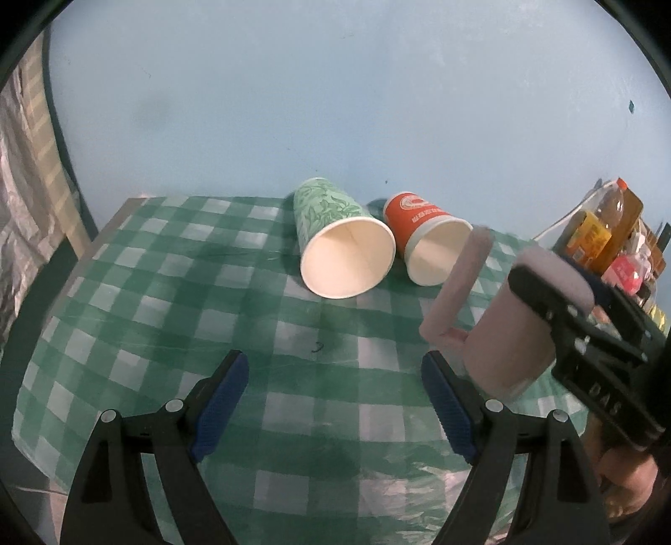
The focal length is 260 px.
Question: How far off is the spot at pixel (232, 223) from whoever took this picture? (in centimetres)
Answer: 29.7 cm

Question: Estimate the distance between the camera and the spot at pixel (217, 393). (in centimetres)
Answer: 7.9 cm

Question: Tell me how far into the scene the spot at pixel (270, 365) sits, measured from the camera. (in centimetres)
Answer: 18.7 cm

